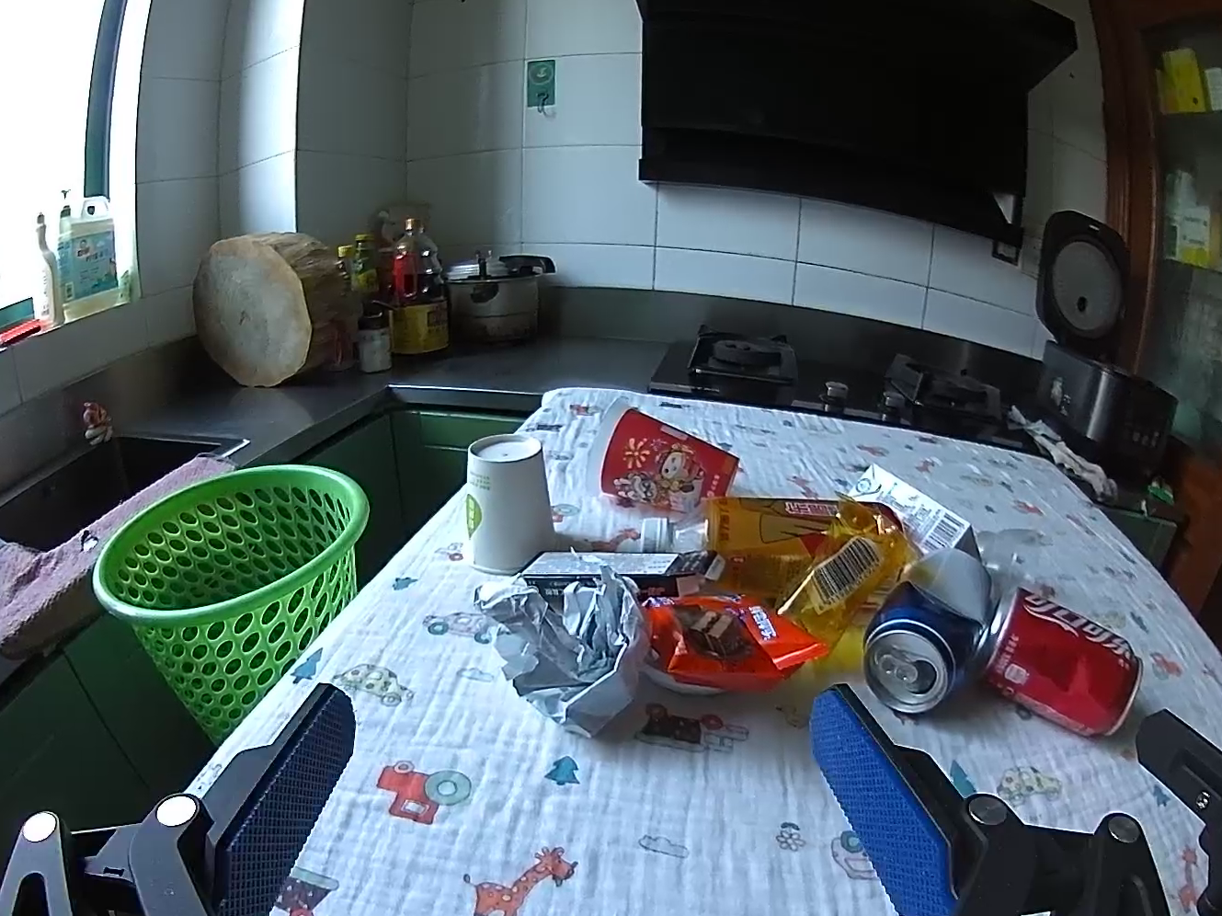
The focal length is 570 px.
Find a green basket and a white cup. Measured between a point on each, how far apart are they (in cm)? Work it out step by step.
Green basket: at (227, 577), depth: about 54.5 cm
White cup: at (508, 506), depth: about 38.7 cm
Difference in the image plane: about 35.4 cm
Depth difference = 54.5 - 38.7 = 15.8 cm
Total distance = sqrt(difference in the image plane^2 + depth difference^2) = sqrt(35.4^2 + 15.8^2) = 38.8 cm
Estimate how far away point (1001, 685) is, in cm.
26.6
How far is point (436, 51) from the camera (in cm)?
102.5
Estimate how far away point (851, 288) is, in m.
1.118
